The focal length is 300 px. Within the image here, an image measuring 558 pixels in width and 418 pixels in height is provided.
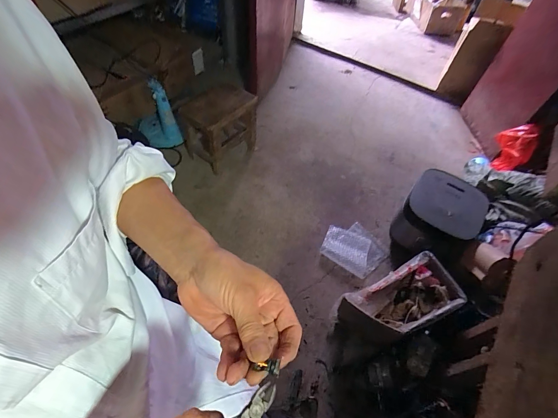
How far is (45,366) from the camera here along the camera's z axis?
21.3 centimetres

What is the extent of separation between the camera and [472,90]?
1745 millimetres

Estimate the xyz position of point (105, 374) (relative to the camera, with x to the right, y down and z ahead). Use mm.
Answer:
(-162, 155, 280)

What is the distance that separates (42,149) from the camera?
21.6 centimetres

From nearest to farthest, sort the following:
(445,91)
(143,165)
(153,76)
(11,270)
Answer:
(11,270) → (143,165) → (153,76) → (445,91)

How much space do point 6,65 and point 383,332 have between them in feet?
3.175

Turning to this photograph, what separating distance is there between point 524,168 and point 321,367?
125.4 cm

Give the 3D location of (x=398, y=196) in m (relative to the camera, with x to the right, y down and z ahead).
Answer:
(0.536, -0.056, 1.340)

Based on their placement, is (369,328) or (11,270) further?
(369,328)

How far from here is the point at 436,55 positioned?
7.417 ft

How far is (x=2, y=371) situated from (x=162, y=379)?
8.64 inches

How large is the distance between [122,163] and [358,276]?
95.1 cm

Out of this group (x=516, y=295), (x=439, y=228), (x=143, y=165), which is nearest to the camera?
(x=143, y=165)

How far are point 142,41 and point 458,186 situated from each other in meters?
1.329

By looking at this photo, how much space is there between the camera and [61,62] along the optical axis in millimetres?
261

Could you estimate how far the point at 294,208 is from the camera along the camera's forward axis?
122.9cm

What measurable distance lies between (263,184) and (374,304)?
0.658 meters

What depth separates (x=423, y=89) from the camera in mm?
1909

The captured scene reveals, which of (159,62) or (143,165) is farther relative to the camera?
(159,62)

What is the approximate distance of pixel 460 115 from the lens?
1818 mm

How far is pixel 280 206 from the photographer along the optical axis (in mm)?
1238

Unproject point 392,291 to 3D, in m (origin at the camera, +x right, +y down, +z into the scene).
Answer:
(0.352, 0.255, 0.922)
